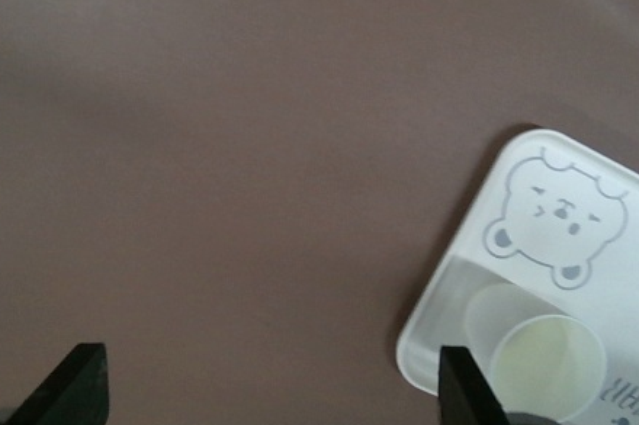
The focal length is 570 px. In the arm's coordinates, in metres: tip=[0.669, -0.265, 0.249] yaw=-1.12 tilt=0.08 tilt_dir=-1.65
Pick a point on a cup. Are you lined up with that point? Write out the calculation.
Cup: pixel (551, 382)
Spot straight below the gripper: (272, 204)
Error right in the image: about 0.183 m
Error up in the image: about -0.115 m
Image right, in the arm's axes = (cos(yaw), sin(yaw)) = (cos(-1.12), sin(-1.12)) = (0.436, -0.900)
Image up, in the arm's axes = (-sin(yaw), cos(yaw)) = (0.900, 0.436)
Move = error right * image right + error up * image up = 0.183 * (0.436, -0.900) + (-0.115) * (0.900, 0.436) = (-0.024, -0.215) m
New position = tip + move = (0.669, -0.265) + (-0.024, -0.215) = (0.645, -0.480) m
Length of the move = sqrt((-0.024)^2 + (-0.215)^2) = 0.216 m
Lined up (within 0.02 m)? 0.216 >= 0.02, so no
